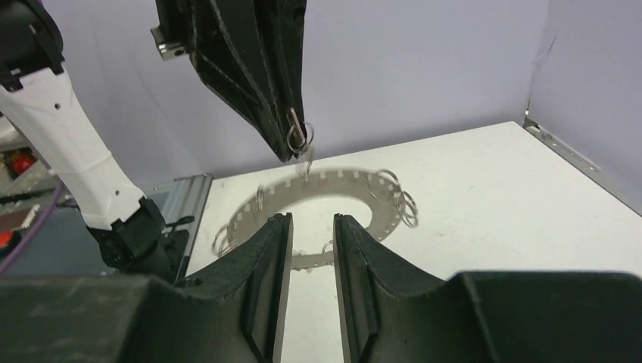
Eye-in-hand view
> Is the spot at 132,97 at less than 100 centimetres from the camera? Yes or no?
yes
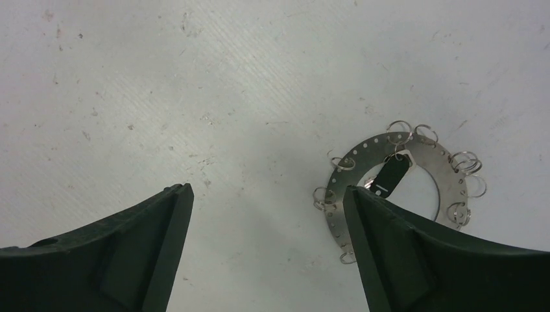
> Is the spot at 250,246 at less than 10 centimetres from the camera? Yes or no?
no
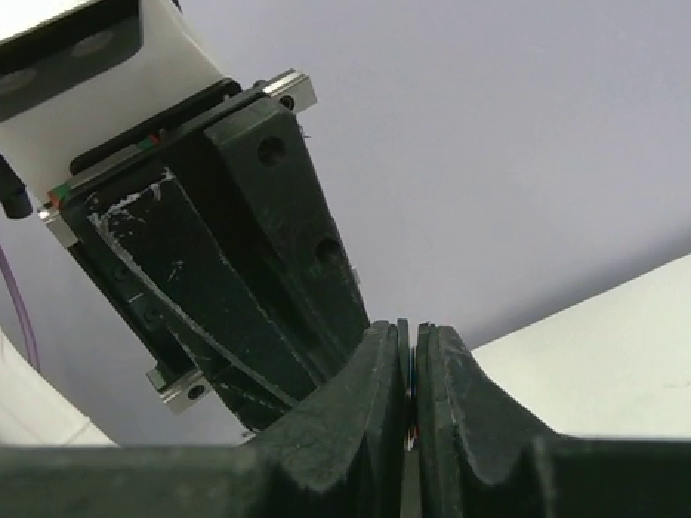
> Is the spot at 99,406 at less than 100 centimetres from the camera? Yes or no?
yes
